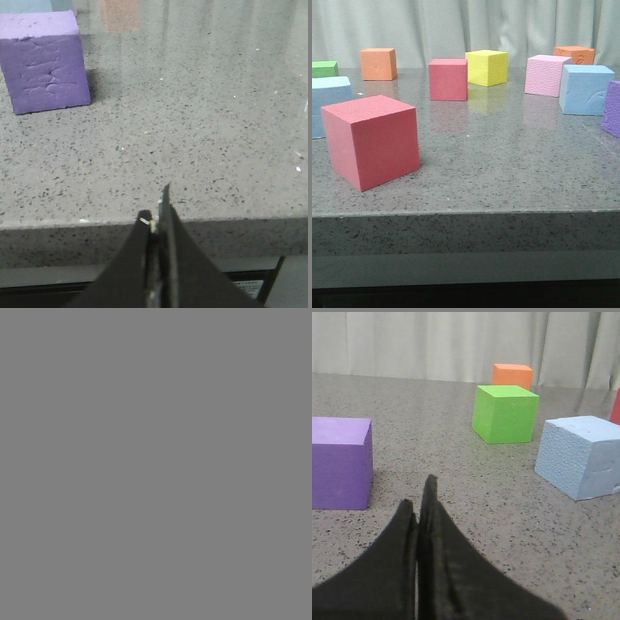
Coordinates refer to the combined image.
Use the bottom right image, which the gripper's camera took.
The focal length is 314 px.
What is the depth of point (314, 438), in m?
0.24
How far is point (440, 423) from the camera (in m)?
0.47
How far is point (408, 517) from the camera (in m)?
0.11
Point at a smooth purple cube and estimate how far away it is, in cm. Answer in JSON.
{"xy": [330, 462], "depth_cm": 24.2}
